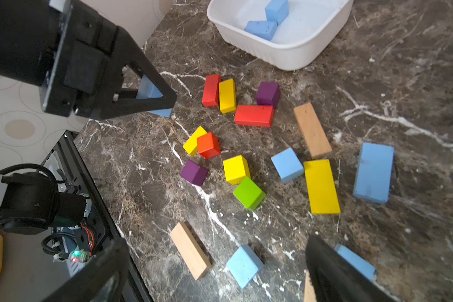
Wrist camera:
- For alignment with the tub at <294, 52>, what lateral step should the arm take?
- 0.110 meters to the right.
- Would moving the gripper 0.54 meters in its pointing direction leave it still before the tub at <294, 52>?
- No.
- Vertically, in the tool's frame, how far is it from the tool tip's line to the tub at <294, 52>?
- 0.081 meters up.
